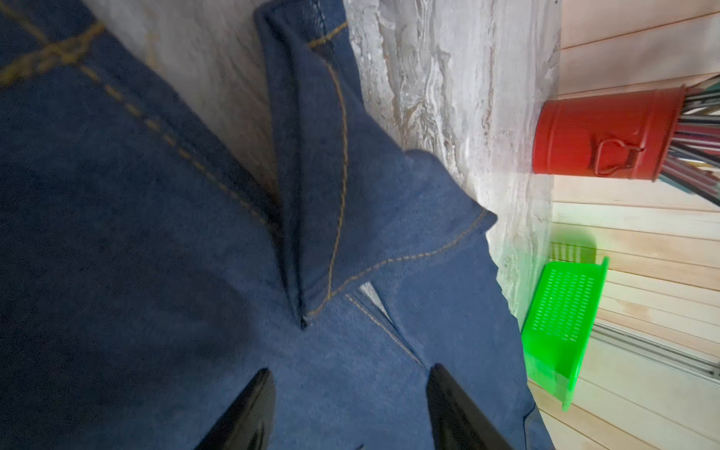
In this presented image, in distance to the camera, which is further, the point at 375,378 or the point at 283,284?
the point at 375,378

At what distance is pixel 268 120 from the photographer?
9.6 centimetres

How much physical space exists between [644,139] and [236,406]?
0.410m

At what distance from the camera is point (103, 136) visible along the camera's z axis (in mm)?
62

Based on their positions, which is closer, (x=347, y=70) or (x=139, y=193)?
(x=139, y=193)

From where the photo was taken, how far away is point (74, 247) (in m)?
0.063

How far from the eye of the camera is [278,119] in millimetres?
90

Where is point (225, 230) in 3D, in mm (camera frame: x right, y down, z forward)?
(-47, 2, 89)

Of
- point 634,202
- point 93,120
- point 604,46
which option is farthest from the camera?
point 634,202

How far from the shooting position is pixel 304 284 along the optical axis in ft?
0.349

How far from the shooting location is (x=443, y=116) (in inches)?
7.15

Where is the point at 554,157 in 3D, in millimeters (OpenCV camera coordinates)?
(245, -79, 340)

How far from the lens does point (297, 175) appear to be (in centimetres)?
9.5

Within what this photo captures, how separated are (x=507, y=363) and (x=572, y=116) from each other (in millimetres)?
337

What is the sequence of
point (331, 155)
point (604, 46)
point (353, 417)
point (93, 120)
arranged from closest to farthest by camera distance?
point (93, 120) < point (331, 155) < point (353, 417) < point (604, 46)

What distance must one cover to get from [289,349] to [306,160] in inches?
3.17

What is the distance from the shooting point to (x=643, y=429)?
0.651 meters

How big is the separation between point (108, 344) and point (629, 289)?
2.985 ft

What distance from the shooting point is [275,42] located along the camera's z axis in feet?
0.283

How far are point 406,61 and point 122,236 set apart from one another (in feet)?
0.479

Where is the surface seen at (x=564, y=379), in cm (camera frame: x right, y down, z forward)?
(38.9, 27.6, 50.2)

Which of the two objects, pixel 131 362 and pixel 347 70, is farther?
pixel 347 70

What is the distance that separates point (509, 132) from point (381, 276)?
22.6 cm
